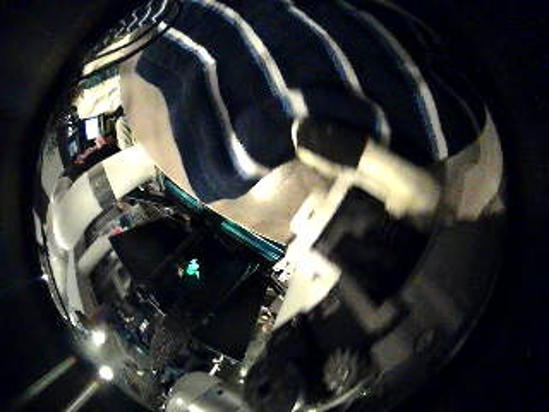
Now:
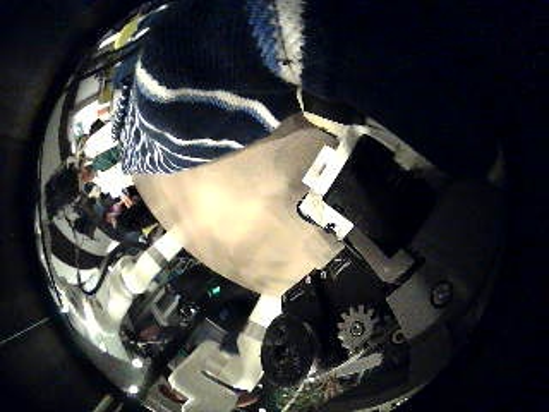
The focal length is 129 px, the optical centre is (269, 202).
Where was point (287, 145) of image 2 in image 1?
moved
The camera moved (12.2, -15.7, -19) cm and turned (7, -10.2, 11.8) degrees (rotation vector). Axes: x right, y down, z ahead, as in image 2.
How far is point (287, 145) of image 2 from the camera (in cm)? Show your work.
In image 1: it moved, so can't triangulate
Depth by eye ≈ 7.1 cm
